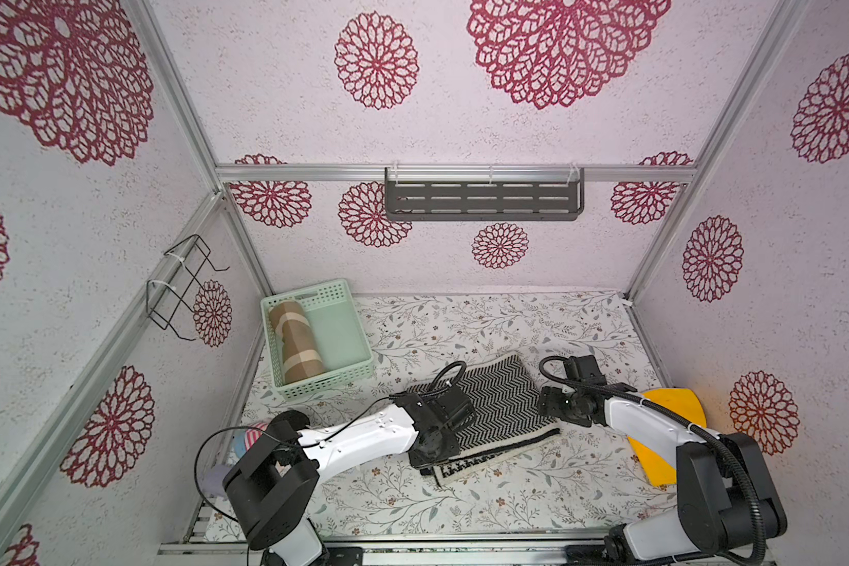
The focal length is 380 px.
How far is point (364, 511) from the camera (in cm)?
82.7
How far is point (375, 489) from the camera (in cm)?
85.5
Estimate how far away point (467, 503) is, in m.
0.839
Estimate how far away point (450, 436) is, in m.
0.778
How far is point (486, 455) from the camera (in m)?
0.892
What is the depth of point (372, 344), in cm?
112.0
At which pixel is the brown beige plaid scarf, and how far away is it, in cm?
(301, 358), 100.3 cm
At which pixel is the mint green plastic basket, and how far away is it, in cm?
(315, 339), 116.0 cm
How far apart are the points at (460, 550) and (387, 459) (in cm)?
25.0
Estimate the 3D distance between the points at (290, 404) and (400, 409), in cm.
51.1
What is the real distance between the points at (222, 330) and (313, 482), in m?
0.738
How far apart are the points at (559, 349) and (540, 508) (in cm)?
45.0
